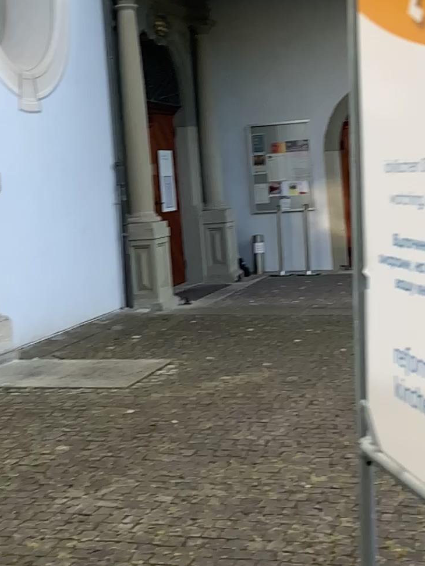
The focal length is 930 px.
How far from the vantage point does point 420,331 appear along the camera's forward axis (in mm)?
989

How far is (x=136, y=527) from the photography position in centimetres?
387

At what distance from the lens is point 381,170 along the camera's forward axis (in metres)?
1.04

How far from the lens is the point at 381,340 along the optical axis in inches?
42.5

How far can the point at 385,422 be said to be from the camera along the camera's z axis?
42.7 inches

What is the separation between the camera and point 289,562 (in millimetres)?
3386

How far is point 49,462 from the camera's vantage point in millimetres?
4958

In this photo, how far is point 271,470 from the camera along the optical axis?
14.8 feet

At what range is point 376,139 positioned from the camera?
3.41 feet
